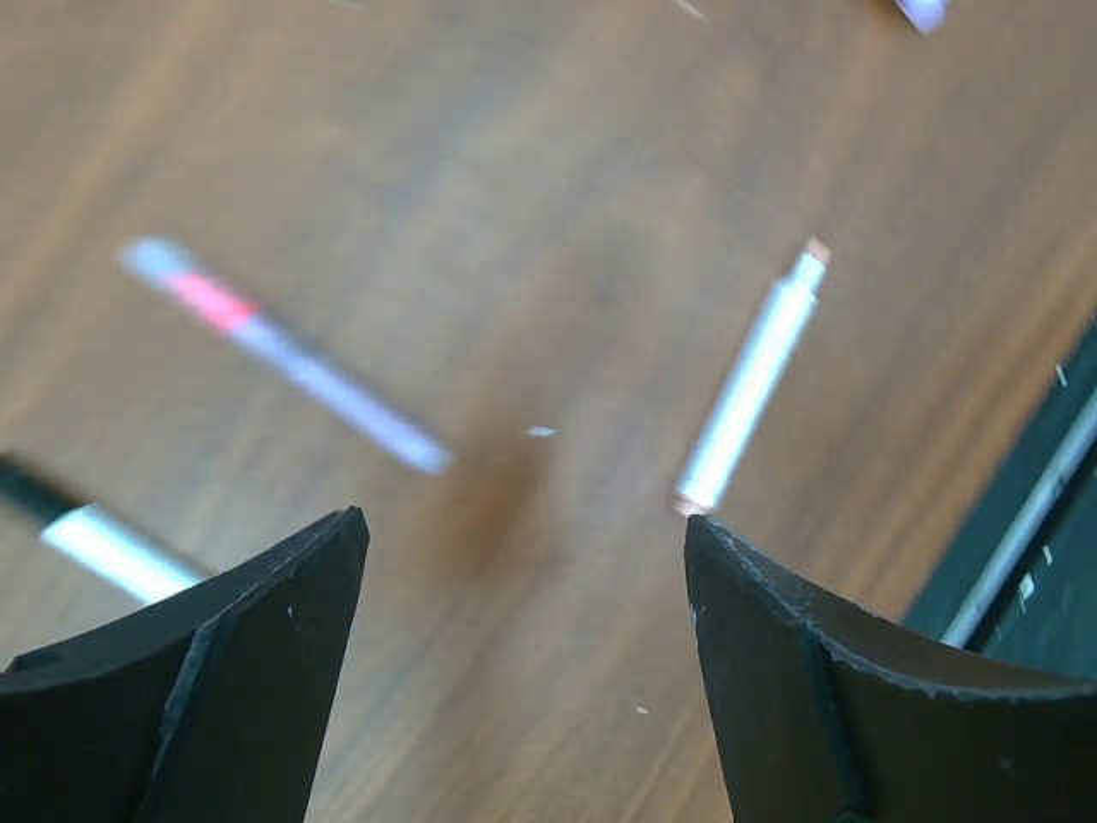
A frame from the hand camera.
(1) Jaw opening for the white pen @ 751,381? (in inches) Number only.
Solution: 0.7
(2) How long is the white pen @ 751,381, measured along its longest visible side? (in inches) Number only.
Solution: 4.5
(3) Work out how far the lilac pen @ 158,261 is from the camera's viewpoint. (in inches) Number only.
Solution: 8.5
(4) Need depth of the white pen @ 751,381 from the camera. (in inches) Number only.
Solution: 9.8
